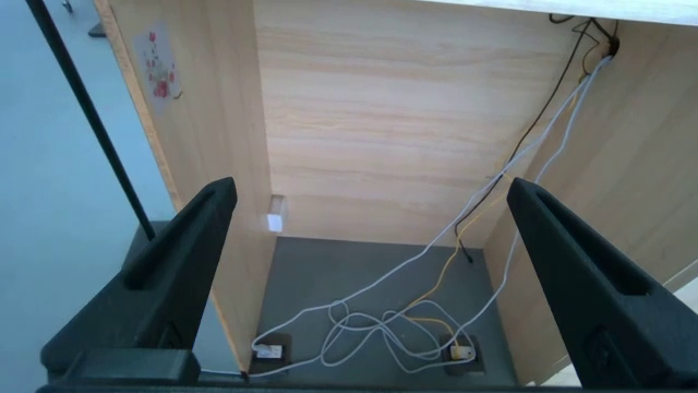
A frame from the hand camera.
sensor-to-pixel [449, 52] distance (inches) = 30.4
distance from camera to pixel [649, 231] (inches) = 24.9
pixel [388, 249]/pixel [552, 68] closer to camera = pixel [552, 68]
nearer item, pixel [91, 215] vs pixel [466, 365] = pixel [466, 365]
